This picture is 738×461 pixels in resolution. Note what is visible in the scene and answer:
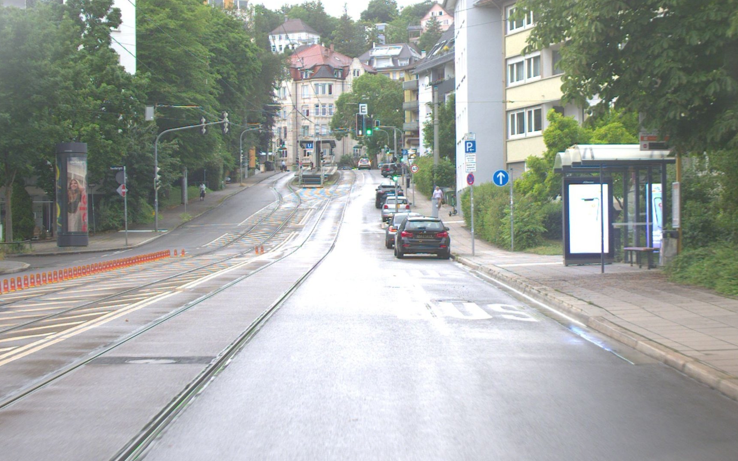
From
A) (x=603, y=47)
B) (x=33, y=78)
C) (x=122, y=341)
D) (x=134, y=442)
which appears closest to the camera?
(x=134, y=442)

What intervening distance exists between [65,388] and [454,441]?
4.52 m

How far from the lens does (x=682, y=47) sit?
26935 millimetres

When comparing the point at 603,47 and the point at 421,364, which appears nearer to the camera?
the point at 421,364

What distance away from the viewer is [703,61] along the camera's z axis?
26.7 meters

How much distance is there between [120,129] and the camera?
76.0 metres

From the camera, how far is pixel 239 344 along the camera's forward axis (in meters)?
17.3

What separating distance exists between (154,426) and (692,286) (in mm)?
17198

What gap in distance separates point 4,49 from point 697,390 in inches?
1927

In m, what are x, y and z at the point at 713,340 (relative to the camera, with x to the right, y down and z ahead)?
(3.96, 1.26, 17.02)

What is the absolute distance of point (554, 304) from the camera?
83.3 feet

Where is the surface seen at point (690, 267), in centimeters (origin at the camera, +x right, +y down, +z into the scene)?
(598, 69, 2749)

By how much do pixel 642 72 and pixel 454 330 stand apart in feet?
37.4

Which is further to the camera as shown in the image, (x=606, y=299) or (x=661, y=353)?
(x=606, y=299)

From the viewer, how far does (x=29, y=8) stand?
67864mm

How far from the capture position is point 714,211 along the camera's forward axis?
34.2 meters

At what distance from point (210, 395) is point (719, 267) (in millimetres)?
15258

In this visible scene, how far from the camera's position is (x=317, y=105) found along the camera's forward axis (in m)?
53.9

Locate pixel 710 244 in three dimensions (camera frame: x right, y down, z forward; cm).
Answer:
(684, 27, 2962)

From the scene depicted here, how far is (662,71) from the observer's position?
27196 millimetres

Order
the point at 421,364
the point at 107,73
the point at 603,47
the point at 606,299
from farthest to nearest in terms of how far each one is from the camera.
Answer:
the point at 107,73 > the point at 603,47 > the point at 606,299 > the point at 421,364

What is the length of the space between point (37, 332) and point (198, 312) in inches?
159

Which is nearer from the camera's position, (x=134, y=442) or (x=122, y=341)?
(x=134, y=442)
